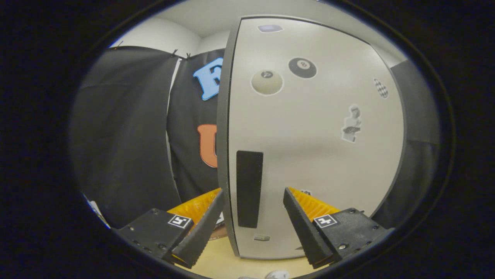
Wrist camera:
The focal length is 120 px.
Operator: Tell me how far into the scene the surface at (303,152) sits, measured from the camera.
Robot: Approx. 0.181 m
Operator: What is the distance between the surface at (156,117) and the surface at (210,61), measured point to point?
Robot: Approx. 0.602 m
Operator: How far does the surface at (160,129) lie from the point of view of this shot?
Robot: Approx. 0.680 m
